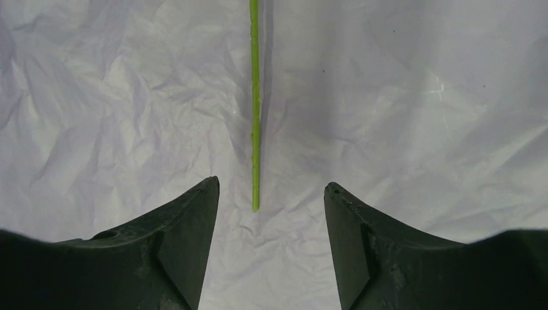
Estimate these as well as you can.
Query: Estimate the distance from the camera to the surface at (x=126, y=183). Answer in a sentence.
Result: The distance from the camera to the surface at (x=126, y=183) is 0.233 m.
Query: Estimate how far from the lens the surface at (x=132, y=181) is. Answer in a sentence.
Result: The camera sees the surface at (x=132, y=181) at a depth of 0.231 m.
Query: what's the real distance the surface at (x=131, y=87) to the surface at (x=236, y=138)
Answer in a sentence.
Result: distance from the surface at (x=131, y=87) to the surface at (x=236, y=138) is roughly 0.085 m
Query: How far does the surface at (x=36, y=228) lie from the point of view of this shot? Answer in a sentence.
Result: The z-distance from the camera to the surface at (x=36, y=228) is 0.269 m.
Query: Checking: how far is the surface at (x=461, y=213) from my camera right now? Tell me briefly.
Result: The surface at (x=461, y=213) is at a depth of 0.176 m.
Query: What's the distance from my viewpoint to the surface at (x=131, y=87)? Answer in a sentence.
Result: The distance between the lens and the surface at (x=131, y=87) is 0.200 m.
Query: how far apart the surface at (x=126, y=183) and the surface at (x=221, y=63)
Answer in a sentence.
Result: Going straight from the surface at (x=126, y=183) to the surface at (x=221, y=63) covers 0.131 m.
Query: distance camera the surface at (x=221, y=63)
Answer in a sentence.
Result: In this image, the depth of the surface at (x=221, y=63) is roughly 0.187 m.
